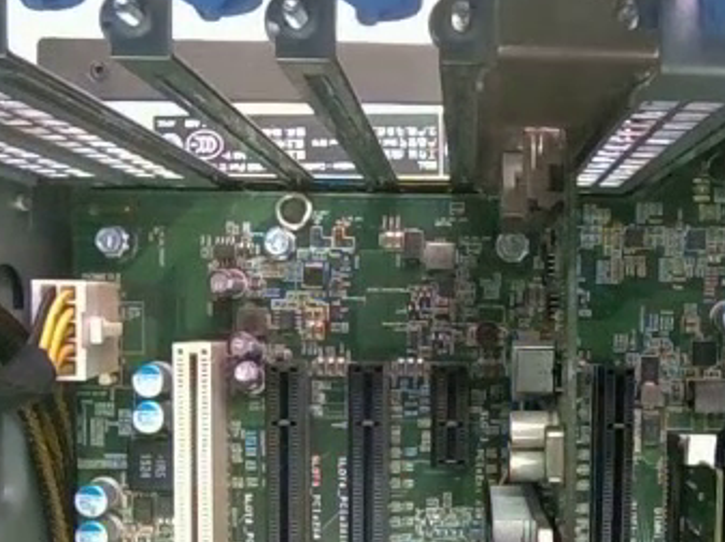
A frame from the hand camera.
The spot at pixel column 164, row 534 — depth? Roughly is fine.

218 millimetres

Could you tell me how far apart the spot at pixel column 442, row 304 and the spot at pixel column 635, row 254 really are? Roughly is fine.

51 millimetres

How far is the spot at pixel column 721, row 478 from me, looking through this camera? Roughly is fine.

179 millimetres

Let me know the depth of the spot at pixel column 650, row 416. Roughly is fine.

205 millimetres

